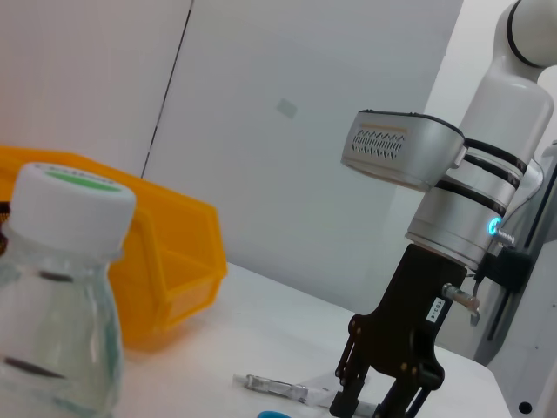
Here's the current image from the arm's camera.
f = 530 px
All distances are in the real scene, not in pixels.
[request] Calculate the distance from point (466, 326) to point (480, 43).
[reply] about 116.6 centimetres
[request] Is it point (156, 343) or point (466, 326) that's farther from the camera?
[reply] point (466, 326)
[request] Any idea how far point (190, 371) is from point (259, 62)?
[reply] about 54.3 centimetres
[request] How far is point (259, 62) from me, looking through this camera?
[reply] about 84.2 centimetres
